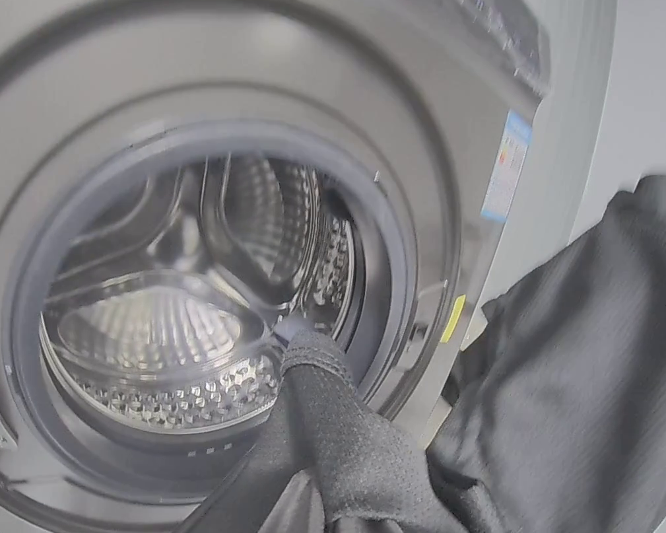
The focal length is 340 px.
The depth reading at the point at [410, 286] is 13.0 inches.
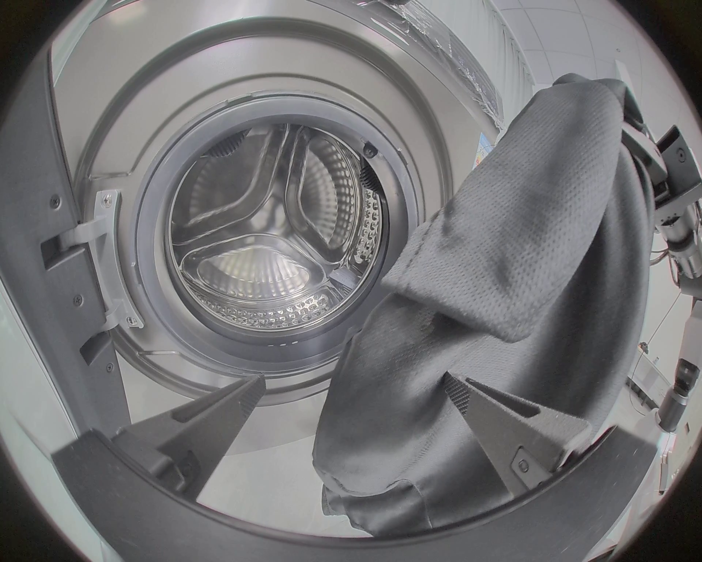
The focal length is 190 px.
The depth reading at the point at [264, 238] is 16.8 inches.
